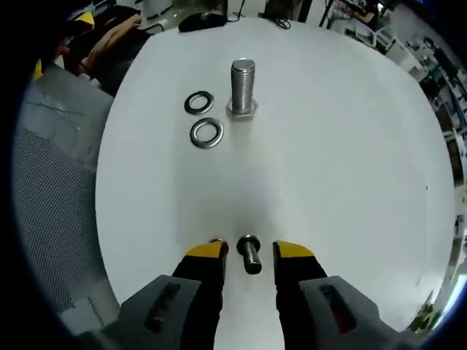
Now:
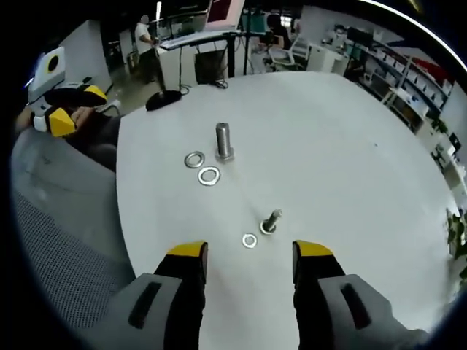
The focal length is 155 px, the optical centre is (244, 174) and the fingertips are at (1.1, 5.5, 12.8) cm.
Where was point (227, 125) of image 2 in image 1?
[252, 66]
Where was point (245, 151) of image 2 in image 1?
[269, 112]
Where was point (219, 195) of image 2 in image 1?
[210, 163]
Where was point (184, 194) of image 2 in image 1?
[166, 148]
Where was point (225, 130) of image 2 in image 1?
[248, 74]
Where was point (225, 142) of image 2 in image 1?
[243, 91]
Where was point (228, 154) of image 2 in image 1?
[245, 110]
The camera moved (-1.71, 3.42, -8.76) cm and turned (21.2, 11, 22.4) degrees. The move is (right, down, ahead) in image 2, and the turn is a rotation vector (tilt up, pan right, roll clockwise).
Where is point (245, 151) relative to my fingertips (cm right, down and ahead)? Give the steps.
Match in image 1: (269, 112)
Lens distortion: too large to triangulate
Depth by eye ≈ 27.3 cm
Right of the camera = (x - centre x) * depth / focal length = (245 - 244) * 27.3 / 155 = 0.2 cm
Down from the camera = (y - centre y) * depth / focal length = (151 - 174) * 27.3 / 155 = -4.1 cm
Offset = (right, down, depth) - fingertips = (0.2, -4.1, 27.3) - (1.1, 5.5, 12.8) = (-0.9, -9.6, 14.5) cm
Between the fingers? no
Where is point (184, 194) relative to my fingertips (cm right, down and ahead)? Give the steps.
Match in image 1: (166, 148)
Lens distortion: small
Corrected for the turn = (166, 148) rotated by (-21.2, -11, -22.4) degrees = (127, 250)
Parallax in x = 127 - 184 = -57 px
Pixels from centre = 127 - 244 = -117 px
Depth = (focal length * move right - pixels from centre * move ahead) / parallax = (155 * (-1.71) - (-117) * (-8.76)) / (-57) = (-265.05 - 1024.92) / (-57) = -1289.97 / (-57) = 22.6 cm
Right of the camera ≈ -9.3 cm
Down from the camera ≈ 3.1 cm
Offset = (right, down, depth) - fingertips = (-9.3, 3.1, 22.6) - (1.1, 5.5, 12.8) = (-10.4, -2.4, 9.8) cm
Between the fingers? no
